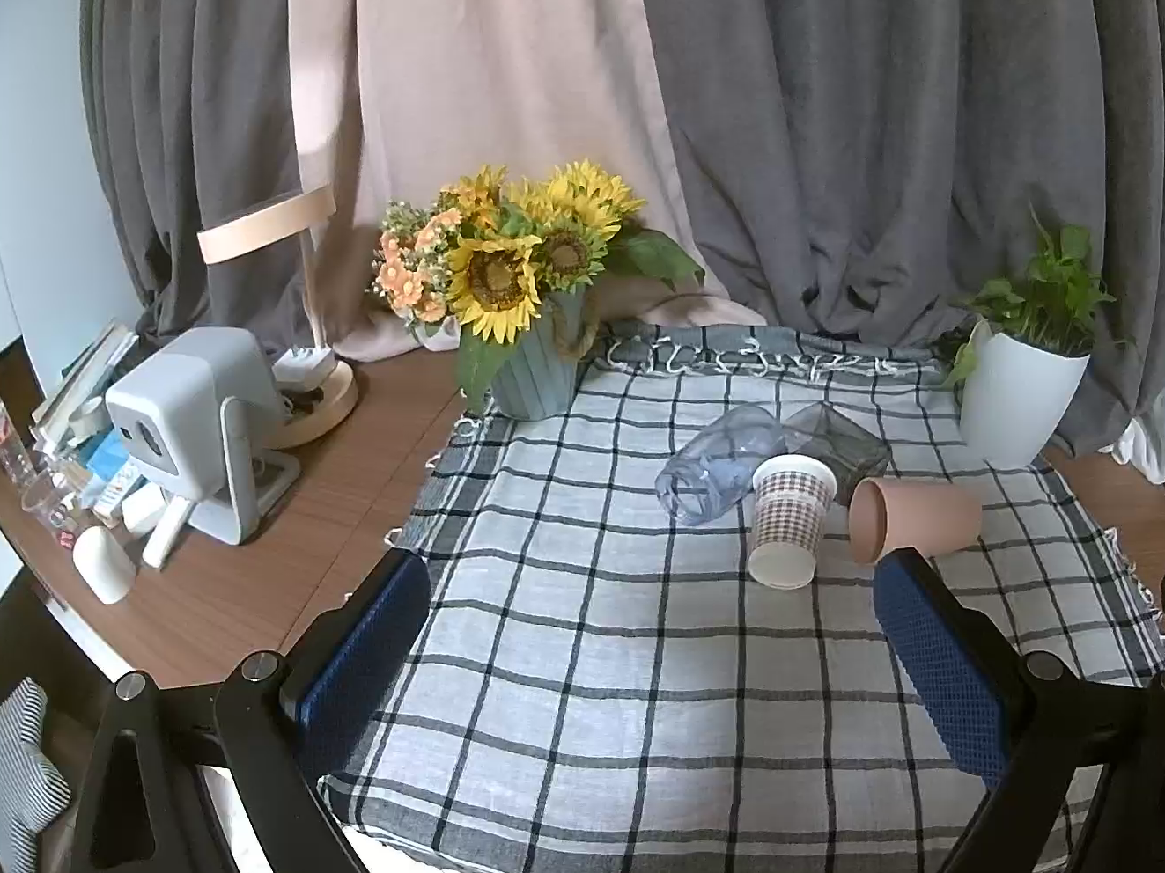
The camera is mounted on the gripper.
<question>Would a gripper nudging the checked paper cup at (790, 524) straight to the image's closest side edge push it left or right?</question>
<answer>right</answer>
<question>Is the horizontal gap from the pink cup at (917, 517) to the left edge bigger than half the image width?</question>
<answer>yes</answer>
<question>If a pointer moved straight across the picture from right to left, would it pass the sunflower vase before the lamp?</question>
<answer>yes</answer>
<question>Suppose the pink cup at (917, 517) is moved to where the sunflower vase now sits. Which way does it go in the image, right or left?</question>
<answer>left</answer>
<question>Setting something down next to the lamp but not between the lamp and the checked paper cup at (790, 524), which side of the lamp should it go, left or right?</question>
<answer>left</answer>
